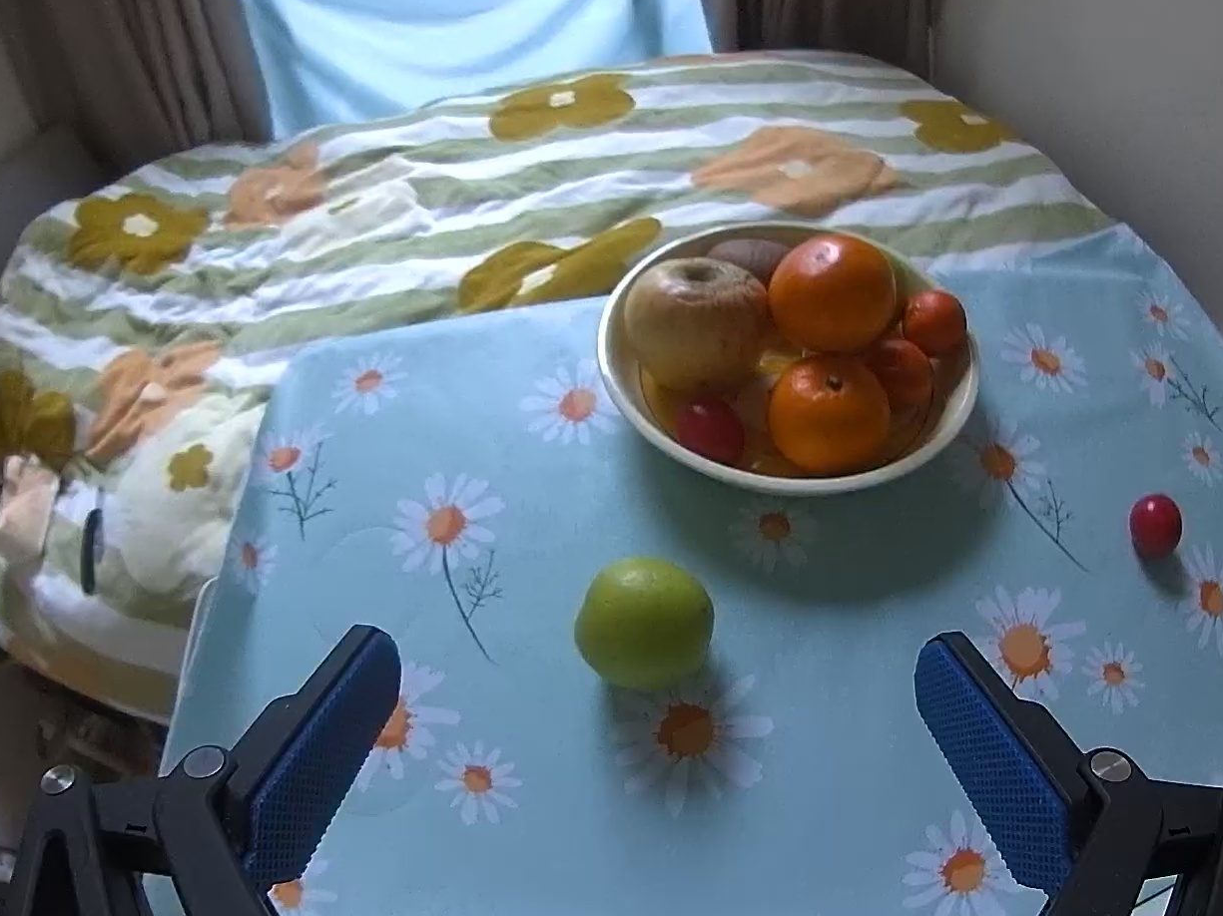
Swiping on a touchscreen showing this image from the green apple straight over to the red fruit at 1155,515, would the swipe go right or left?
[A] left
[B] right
[B]
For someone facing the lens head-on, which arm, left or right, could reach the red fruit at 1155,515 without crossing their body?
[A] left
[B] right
[A]
